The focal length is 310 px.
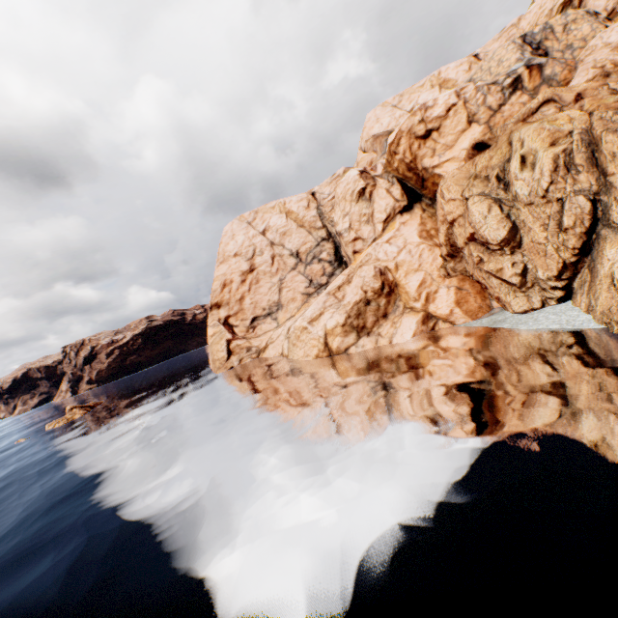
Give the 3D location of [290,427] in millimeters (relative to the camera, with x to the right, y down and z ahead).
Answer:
(-1284, 8069, 21078)

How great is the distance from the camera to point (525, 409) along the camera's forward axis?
1430 cm

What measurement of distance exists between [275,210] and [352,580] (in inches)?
2511

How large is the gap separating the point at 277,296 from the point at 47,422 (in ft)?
168

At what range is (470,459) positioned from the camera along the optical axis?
12430 mm

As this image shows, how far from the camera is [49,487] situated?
84.3 feet

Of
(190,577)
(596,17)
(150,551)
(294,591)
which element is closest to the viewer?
(294,591)

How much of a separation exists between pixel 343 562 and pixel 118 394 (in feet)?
225

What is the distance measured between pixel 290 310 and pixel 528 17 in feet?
187

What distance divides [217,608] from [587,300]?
2648 cm

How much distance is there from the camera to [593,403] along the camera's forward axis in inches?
520

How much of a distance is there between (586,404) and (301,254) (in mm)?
51061

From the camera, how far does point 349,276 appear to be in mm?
42719

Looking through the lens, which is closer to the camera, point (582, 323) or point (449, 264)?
point (582, 323)

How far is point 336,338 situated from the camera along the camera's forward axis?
35.2 metres

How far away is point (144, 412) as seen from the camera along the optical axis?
4012 centimetres

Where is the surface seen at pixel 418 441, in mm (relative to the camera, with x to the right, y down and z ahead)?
(5209, 6311, 14688)

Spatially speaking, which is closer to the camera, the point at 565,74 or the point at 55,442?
the point at 565,74

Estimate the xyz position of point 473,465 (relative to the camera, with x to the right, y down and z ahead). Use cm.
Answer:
(641, 611, 1204)

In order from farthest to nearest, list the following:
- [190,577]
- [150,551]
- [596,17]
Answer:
[596,17], [150,551], [190,577]

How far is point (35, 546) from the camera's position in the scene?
1752 centimetres

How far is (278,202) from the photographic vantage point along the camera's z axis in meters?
64.2

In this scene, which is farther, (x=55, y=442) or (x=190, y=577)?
(x=55, y=442)
